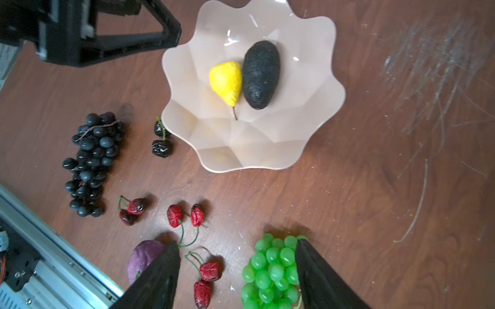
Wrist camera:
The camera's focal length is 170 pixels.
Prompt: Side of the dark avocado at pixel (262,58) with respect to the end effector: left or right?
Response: Right.

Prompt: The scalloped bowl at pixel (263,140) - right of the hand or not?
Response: Yes.

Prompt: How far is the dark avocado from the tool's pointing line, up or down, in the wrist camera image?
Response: Up 0.086m.

